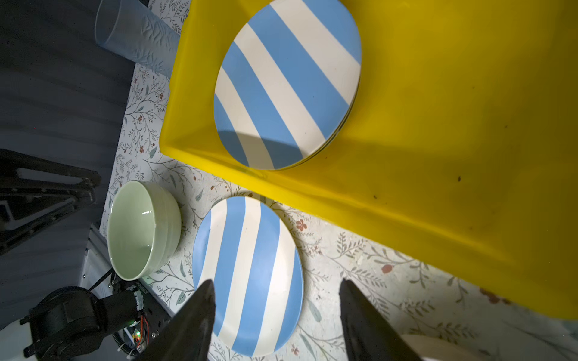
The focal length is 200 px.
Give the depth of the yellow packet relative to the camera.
no yellow packet in this image

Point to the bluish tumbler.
(138, 41)

